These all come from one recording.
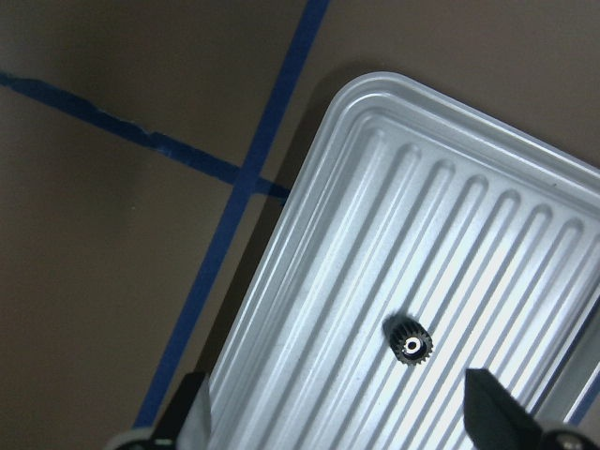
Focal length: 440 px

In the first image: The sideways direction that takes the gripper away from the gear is left.
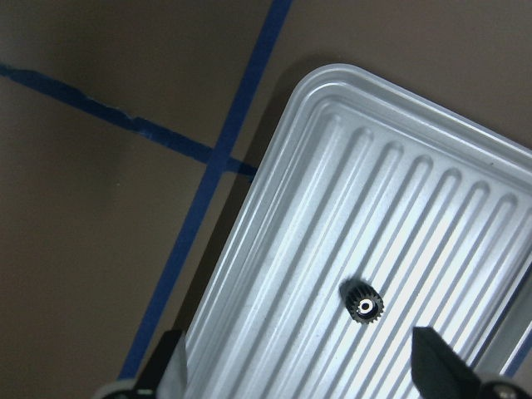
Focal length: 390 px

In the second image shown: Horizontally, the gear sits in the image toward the right.
